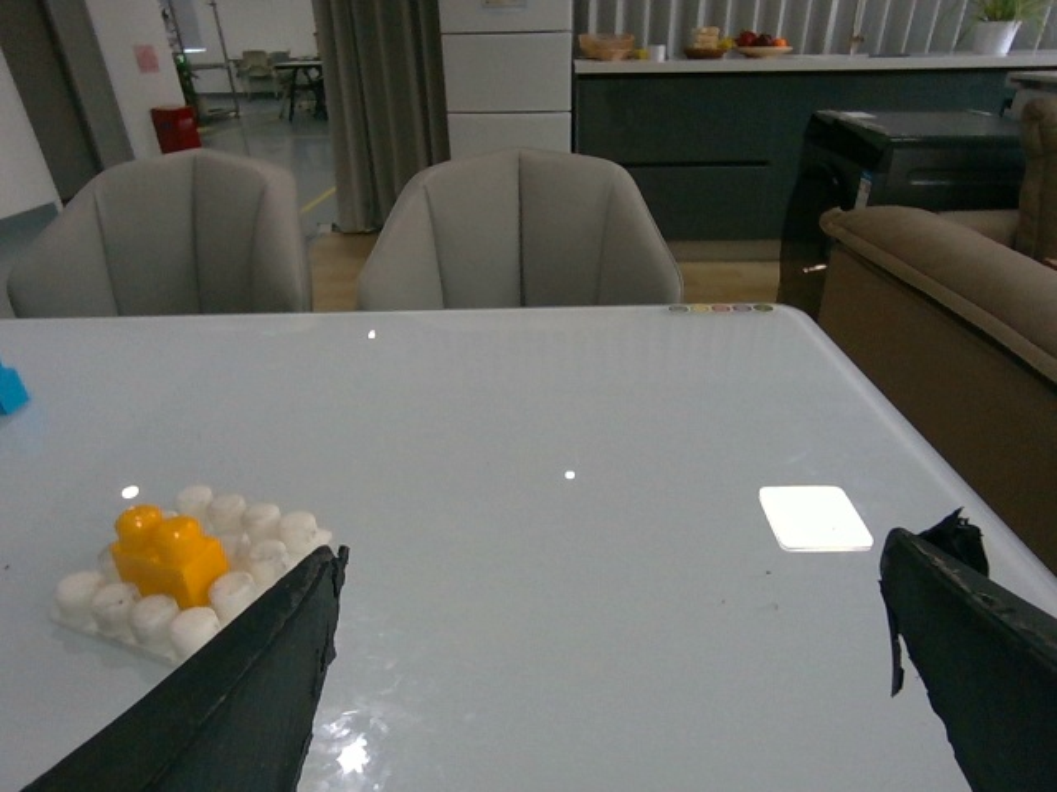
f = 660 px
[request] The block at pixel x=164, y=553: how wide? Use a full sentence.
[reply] The estimated width of the block at pixel x=164, y=553 is 2.6 in.
